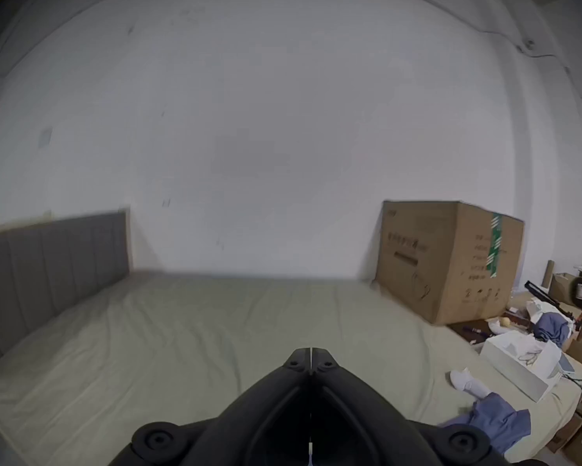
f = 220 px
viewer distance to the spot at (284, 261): 122.7 cm.
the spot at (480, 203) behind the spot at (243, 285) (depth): 24.8 cm.
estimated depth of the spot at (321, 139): 117.0 cm.
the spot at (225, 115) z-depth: 111.2 cm.
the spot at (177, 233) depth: 116.1 cm.
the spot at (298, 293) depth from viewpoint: 99.5 cm.
